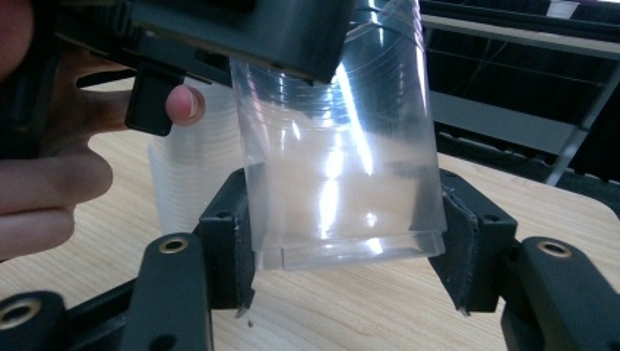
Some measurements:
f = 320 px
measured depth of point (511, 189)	0.42 meters
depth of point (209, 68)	0.13 meters
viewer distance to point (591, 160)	1.83 meters
